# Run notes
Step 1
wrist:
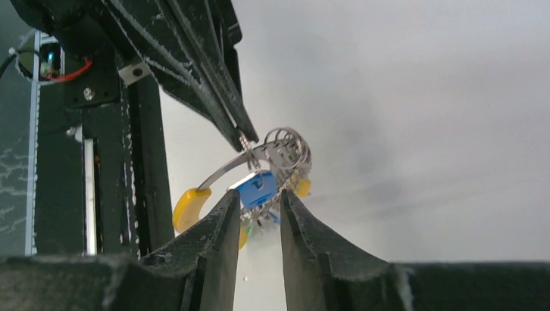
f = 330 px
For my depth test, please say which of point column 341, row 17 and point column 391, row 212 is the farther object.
point column 341, row 17

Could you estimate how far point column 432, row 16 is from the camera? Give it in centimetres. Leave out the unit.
46.4

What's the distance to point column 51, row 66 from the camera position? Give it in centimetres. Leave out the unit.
43.0

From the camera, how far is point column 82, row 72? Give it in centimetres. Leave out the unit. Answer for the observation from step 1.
42.2

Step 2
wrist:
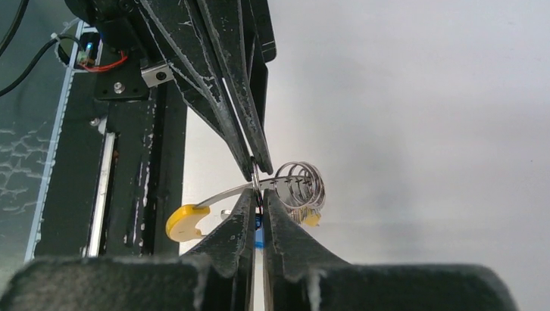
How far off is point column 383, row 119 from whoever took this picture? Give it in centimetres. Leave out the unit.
40.9

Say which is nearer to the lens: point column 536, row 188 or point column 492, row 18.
point column 536, row 188

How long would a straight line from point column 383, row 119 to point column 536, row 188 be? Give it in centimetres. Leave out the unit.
18.4

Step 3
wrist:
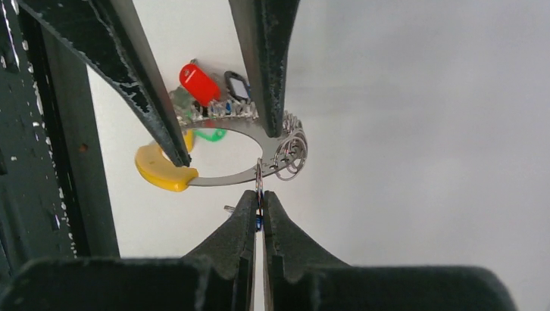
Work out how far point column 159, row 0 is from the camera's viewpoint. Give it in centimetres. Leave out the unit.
26.8

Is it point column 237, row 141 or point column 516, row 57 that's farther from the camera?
point column 516, row 57

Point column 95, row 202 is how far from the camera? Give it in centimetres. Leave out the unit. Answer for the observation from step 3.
32.2

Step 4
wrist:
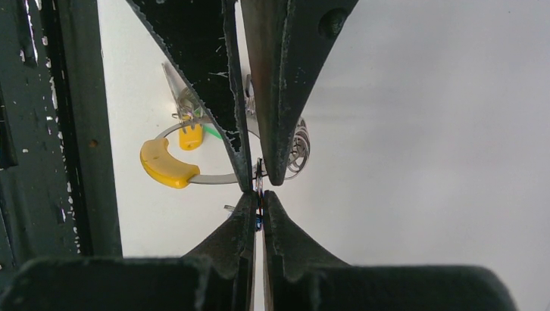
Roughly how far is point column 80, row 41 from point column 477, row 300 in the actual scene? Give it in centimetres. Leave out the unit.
32.1

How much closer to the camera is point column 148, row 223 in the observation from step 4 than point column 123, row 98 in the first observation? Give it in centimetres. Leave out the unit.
7.7

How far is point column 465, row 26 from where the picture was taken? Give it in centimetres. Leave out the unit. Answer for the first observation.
45.8

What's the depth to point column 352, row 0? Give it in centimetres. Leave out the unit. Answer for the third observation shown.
31.2

